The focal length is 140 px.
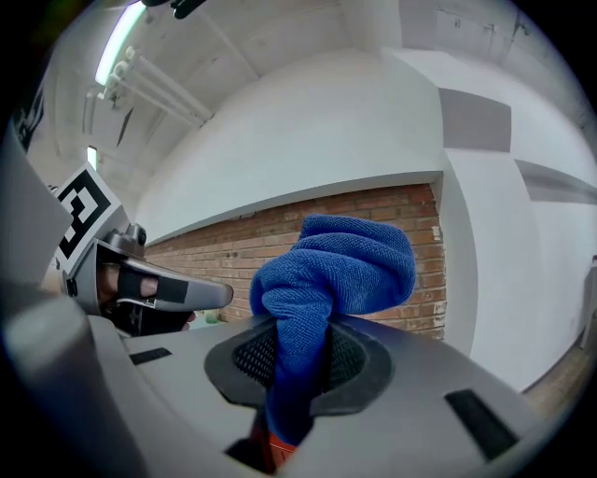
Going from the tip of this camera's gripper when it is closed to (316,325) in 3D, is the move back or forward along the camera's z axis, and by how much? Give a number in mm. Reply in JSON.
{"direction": "back", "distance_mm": 29}

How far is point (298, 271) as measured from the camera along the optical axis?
8.2 cm

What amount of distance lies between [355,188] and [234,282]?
843 millimetres

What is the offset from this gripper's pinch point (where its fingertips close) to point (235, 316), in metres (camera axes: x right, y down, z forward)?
(-0.406, 0.427, 0.668)

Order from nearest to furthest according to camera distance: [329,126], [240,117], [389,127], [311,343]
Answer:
[311,343], [389,127], [329,126], [240,117]

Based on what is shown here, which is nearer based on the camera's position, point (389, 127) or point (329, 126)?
point (389, 127)

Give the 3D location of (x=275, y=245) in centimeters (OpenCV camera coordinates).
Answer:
(-13.7, 2.6, 73.6)

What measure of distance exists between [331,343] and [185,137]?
2.716 meters

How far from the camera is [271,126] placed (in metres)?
0.707

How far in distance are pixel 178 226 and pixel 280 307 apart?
1.364 metres

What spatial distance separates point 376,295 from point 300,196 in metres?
0.581

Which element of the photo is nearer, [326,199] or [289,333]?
[289,333]

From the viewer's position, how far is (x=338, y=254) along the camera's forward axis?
8.7 centimetres

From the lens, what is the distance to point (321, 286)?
8.4 cm

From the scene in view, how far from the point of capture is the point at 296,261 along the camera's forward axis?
85 millimetres

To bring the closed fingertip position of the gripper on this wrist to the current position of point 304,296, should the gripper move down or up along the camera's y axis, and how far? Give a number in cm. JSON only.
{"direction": "up", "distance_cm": 2.0}

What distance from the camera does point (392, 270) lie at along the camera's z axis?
0.275 feet

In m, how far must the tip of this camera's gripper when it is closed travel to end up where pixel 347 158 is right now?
0.585

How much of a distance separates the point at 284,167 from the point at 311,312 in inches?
26.00

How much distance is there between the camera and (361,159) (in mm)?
485

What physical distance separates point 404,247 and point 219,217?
94.3 cm

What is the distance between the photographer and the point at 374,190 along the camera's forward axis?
58.7 centimetres

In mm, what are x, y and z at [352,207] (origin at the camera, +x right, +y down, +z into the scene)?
(230, -148, 616)

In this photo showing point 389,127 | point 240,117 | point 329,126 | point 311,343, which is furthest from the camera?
point 240,117

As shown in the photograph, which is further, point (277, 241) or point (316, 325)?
point (277, 241)

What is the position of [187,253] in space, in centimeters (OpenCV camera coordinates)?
(-105.7, 12.3, 109.5)

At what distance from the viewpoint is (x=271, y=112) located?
741 mm
